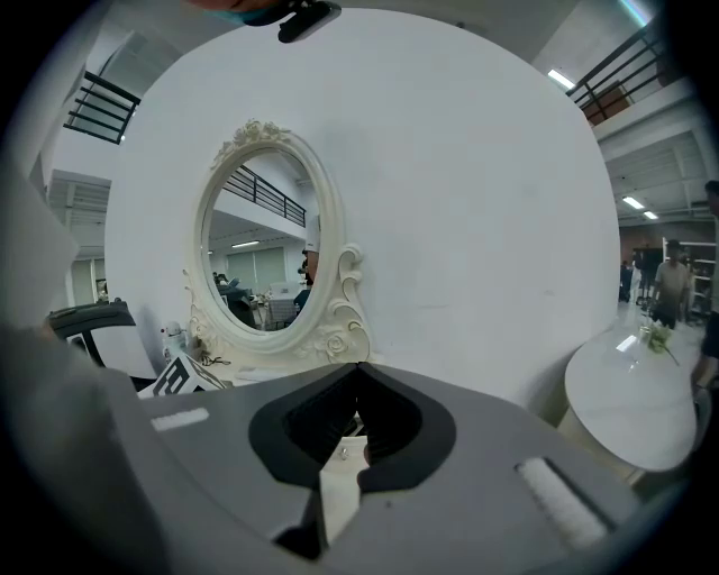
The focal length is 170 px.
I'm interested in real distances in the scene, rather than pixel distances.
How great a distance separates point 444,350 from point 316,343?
0.356 m

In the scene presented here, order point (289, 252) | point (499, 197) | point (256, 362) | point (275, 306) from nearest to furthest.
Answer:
point (499, 197) → point (256, 362) → point (275, 306) → point (289, 252)

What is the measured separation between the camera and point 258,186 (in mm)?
3626

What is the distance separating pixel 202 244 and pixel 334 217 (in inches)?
19.39

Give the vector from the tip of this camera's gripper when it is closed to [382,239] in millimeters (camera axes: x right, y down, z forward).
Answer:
(65, -157, 297)

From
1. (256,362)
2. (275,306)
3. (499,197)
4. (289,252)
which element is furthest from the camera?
(289,252)

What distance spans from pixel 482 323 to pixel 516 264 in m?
0.201

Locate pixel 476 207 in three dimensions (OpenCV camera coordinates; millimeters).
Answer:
(314, -200, 375)

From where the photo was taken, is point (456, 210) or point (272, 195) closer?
point (456, 210)

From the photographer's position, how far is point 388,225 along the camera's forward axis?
39.7cm

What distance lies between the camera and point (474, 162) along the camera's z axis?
1.175ft

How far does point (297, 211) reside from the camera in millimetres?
4251

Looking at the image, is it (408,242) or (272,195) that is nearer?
(408,242)

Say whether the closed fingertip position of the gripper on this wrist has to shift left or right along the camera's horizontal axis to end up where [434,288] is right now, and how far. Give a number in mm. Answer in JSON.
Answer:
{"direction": "right", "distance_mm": 200}

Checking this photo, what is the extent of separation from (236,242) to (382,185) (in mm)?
4621

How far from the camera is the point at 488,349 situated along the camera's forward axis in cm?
42.0

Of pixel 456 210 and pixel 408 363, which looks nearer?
pixel 456 210

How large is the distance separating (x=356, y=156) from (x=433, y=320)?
18.58 inches

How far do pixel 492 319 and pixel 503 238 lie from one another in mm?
231

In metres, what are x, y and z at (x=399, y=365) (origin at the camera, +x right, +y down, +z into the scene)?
(0.116, 0.236, 0.448)

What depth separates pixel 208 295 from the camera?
462 millimetres

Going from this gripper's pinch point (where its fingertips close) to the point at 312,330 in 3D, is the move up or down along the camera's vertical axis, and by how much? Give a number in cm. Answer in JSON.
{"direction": "down", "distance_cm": 7.2}

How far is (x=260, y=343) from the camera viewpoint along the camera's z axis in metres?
0.436

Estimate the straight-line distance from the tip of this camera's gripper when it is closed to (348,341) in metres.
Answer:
0.317

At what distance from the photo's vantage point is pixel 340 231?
1.259 feet

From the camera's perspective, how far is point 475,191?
370mm

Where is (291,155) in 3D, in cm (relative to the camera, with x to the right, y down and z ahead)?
(-18.9, -36.0, 39.6)
